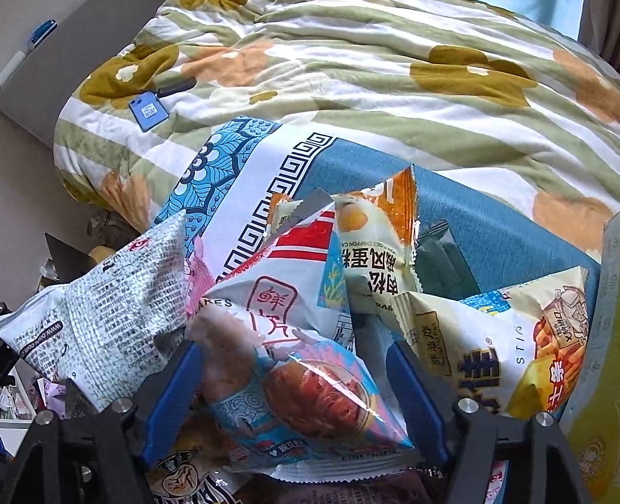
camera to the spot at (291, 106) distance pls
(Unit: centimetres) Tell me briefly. Measured from the camera, the spot at (291, 106) is 53.4 centimetres away.
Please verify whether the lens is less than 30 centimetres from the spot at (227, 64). No.
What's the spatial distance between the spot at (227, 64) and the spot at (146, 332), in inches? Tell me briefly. Taking depth into account, the spot at (227, 64) and the spot at (146, 332) are 30.5 inches apart.
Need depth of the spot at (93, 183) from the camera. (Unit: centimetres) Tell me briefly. In this image, the depth of the spot at (93, 183) is roughly 64.8 centimetres.
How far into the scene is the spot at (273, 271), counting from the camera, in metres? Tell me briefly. Along the camera's viewing axis, the spot at (273, 271) is 0.116 metres out.
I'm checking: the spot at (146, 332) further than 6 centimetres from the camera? Yes.
